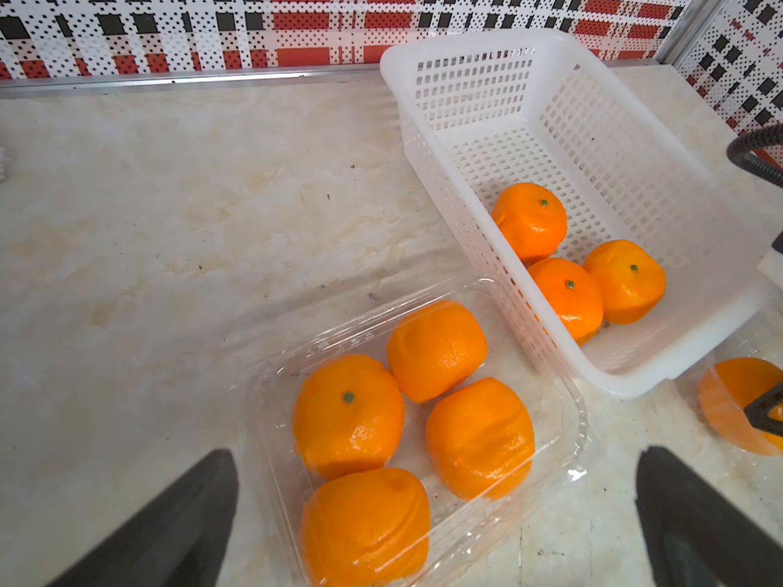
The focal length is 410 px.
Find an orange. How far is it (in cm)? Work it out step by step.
Position in the image: (479, 432)
Endpoints: (434, 466), (530, 419)
Size in pixels = sqrt((530 - 434)^2 + (466 - 419)^2) = 107 px
Real size ≈ 7.2 cm
Distance = focal length * real size / size in pixels = 410 * 7.2 / 107 = 27.6 cm
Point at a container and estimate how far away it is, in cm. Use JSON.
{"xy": [475, 523], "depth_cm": 29.3}
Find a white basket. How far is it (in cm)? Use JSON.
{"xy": [516, 109], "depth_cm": 53.8}
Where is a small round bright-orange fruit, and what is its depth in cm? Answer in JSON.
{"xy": [528, 213], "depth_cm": 38.6}
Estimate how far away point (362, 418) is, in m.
0.26
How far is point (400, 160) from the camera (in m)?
0.47
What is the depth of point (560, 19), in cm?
65.6
